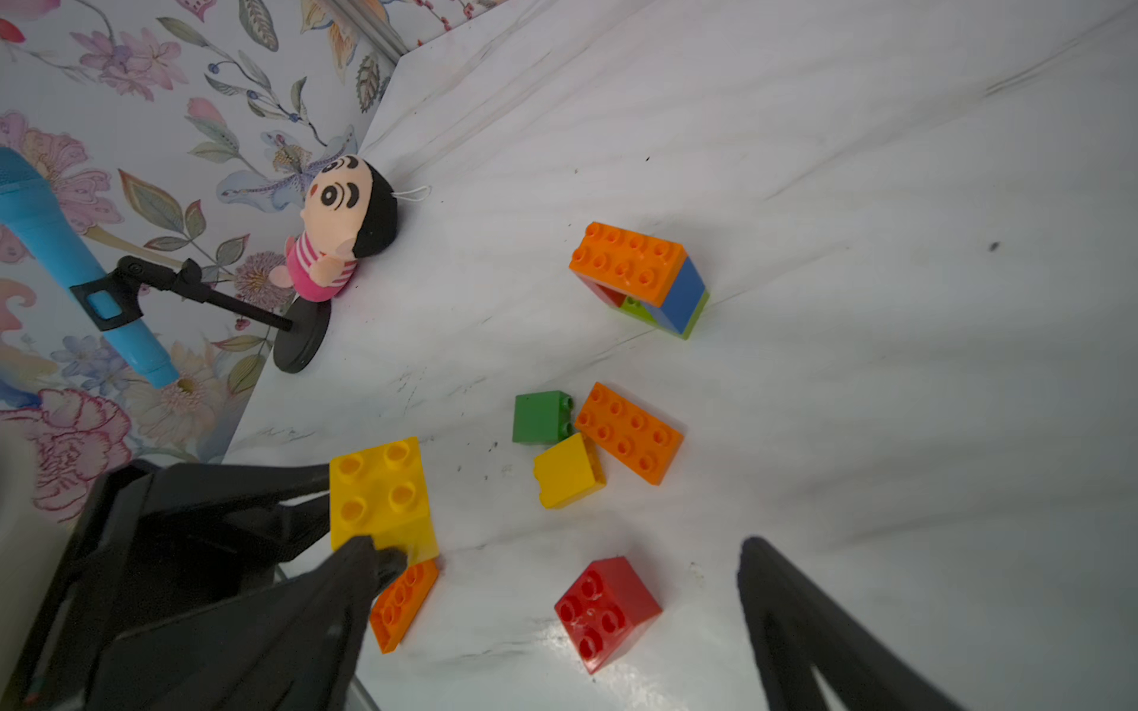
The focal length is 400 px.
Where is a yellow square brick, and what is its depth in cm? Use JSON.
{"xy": [377, 482], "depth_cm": 13.0}
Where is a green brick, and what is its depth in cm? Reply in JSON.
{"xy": [543, 410], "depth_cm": 27.1}
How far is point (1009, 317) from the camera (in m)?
0.171
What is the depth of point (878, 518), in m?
0.174
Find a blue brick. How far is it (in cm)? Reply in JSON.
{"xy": [673, 314], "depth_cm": 22.2}
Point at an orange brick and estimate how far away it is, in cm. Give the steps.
Pixel: (614, 423)
Opposite edges: (582, 406), (671, 461)
Apparent span = √((671 - 582)² + (461 - 406)²) = 105 px
Real span ≈ 6.3 cm
Depth = focal length × real span / apparent span = 400 × 6.3 / 105 = 24.0 cm
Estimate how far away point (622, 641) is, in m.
0.177
